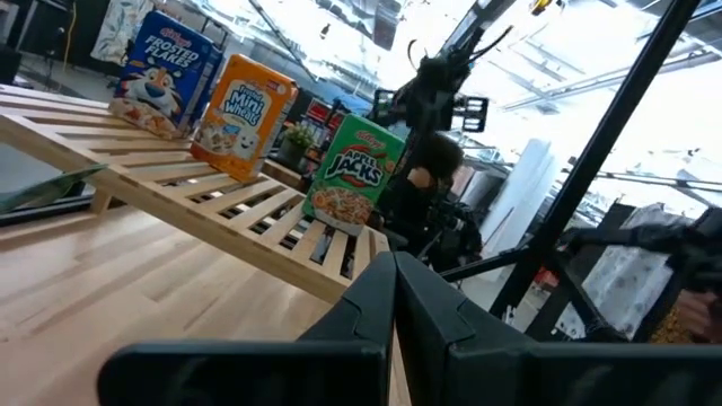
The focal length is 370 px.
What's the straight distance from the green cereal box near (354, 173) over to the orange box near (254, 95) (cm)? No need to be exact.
14 cm
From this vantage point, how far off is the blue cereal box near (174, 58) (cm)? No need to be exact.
40 cm
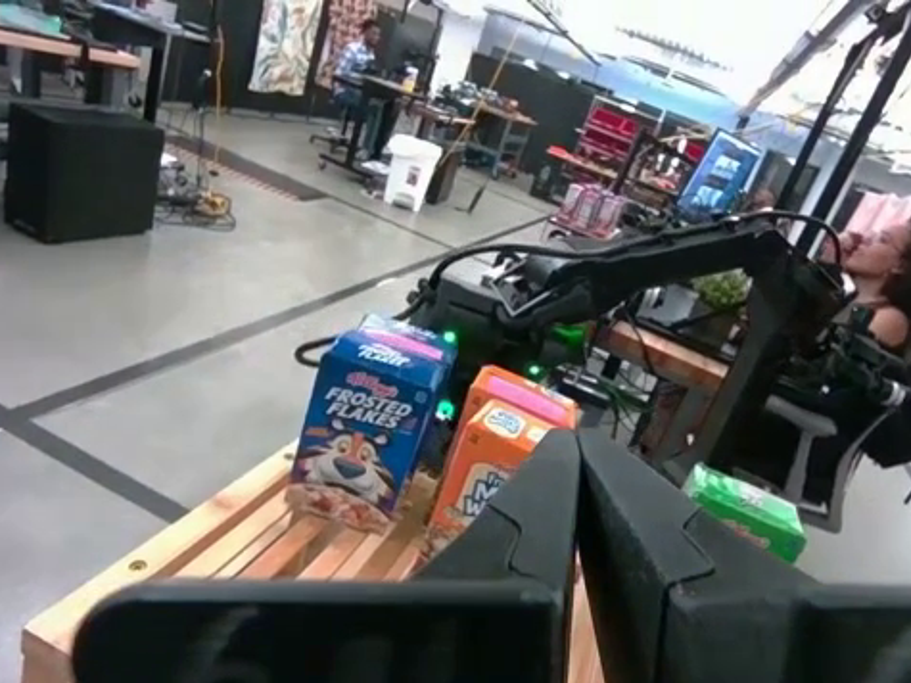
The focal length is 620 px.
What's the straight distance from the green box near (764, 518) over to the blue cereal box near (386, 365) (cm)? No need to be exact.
25 cm
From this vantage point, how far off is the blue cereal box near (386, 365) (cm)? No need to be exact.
39 cm
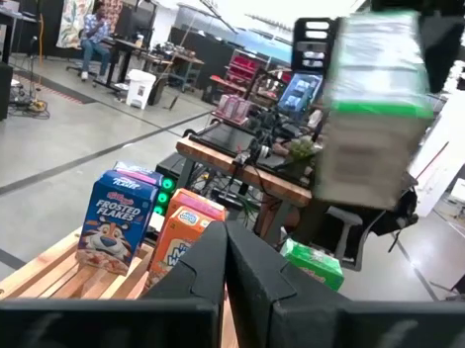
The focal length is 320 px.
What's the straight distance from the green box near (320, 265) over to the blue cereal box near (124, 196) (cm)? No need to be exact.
25 cm
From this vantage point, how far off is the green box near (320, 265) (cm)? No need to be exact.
38 cm
